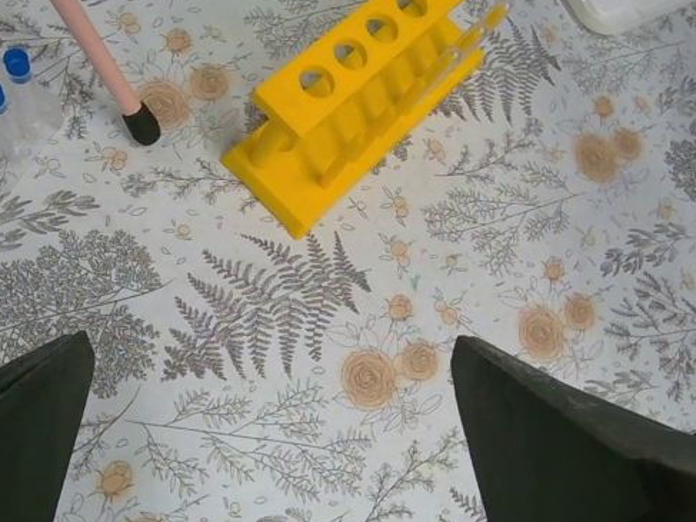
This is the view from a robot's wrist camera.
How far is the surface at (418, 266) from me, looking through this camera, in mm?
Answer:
458 mm
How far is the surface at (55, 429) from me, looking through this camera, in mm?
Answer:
118 mm
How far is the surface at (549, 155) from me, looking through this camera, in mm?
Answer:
533 mm
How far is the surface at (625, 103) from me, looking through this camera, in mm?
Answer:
583 mm
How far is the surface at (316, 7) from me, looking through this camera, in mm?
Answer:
491 mm
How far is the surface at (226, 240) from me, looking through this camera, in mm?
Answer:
409 mm
